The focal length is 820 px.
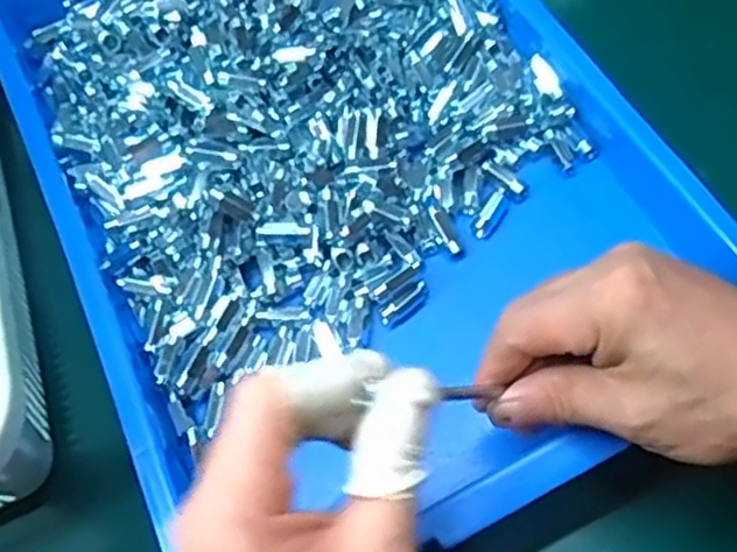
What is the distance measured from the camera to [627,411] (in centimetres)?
30.1

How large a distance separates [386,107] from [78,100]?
0.575 feet

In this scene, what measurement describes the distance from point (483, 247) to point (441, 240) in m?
0.023

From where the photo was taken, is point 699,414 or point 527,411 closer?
point 699,414

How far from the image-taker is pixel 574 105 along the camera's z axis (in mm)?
440

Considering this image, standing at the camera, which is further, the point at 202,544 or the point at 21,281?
the point at 21,281

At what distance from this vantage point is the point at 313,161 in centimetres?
44.7

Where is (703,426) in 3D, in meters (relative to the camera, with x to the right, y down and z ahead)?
(0.121, 0.054, 0.288)

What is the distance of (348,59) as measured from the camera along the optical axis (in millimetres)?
457

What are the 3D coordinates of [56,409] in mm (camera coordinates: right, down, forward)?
(-155, 67, 420)

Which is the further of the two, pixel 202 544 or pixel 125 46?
pixel 125 46

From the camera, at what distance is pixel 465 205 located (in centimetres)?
43.4

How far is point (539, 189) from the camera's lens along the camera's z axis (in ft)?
1.452

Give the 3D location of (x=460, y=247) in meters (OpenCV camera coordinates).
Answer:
(0.048, -0.015, 0.428)

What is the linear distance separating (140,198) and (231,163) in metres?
0.049

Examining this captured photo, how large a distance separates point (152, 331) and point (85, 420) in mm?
60

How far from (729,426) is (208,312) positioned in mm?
247

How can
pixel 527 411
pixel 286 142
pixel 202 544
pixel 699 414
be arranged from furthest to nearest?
pixel 286 142 > pixel 527 411 > pixel 699 414 > pixel 202 544

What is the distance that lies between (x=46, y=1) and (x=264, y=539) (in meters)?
0.420

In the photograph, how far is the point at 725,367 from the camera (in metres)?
0.280

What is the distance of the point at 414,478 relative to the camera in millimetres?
261

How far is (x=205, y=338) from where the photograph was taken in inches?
15.99

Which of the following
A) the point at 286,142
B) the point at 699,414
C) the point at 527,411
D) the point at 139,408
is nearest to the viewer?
the point at 699,414
